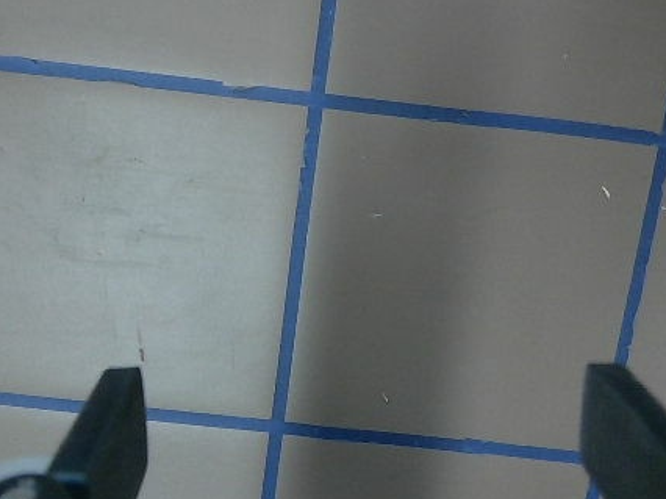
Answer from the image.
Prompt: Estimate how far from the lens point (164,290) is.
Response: Around 51.2 centimetres.

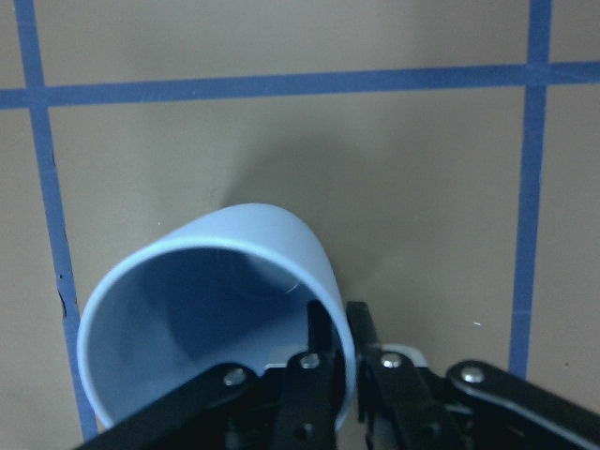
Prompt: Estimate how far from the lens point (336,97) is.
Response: Around 20.6 centimetres.

